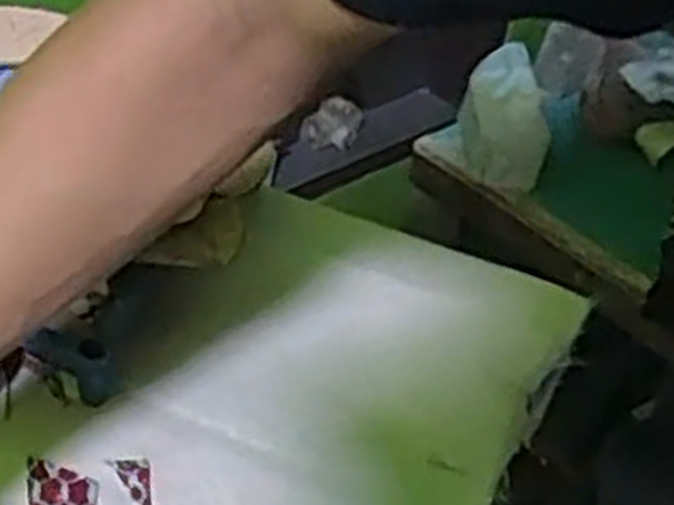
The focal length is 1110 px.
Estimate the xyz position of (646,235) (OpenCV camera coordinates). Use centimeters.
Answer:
(32.1, -1.5, 128.5)

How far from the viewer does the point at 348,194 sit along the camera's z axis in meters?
1.288

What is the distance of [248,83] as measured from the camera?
388 millimetres

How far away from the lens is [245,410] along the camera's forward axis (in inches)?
29.04

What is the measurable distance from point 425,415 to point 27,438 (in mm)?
265

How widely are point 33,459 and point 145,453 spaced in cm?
7.1

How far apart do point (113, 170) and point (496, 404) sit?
0.456 meters

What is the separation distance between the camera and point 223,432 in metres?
0.721

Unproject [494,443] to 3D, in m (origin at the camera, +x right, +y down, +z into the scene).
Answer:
(0.100, 0.126, 0.756)

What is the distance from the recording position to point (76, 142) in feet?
1.209

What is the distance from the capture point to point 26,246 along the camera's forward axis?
0.375 metres

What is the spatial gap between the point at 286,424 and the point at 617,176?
666 mm

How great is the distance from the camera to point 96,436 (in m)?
0.689

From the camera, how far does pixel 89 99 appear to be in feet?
1.208

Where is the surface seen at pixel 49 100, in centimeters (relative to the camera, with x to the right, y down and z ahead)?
(-9.7, -5.2, 37.0)

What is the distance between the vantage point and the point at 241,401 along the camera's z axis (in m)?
0.742

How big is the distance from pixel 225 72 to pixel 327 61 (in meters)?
0.034
